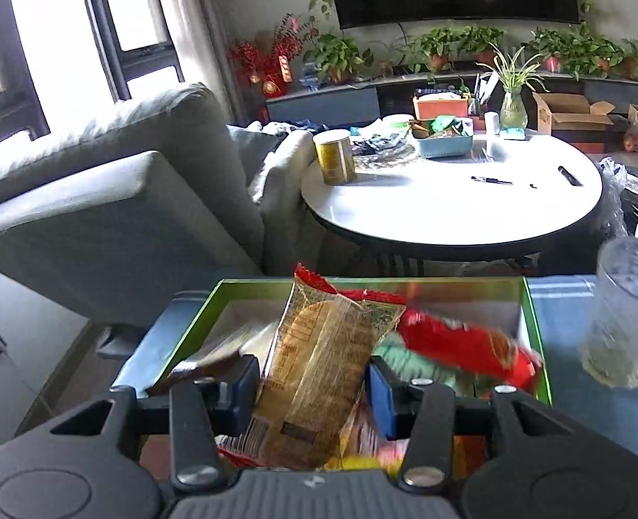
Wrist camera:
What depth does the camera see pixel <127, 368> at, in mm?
374 millimetres
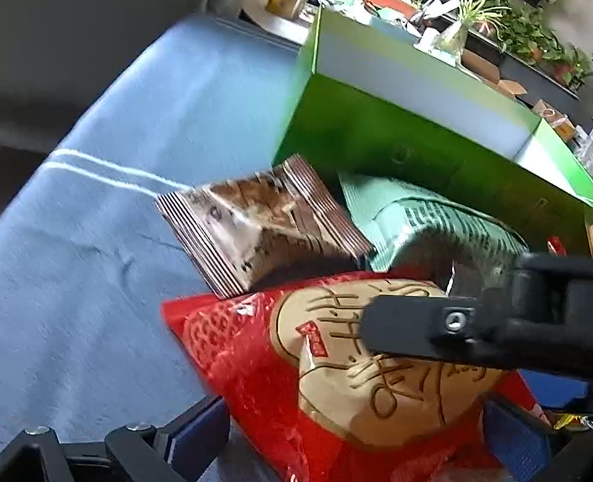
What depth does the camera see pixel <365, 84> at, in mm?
450 millimetres
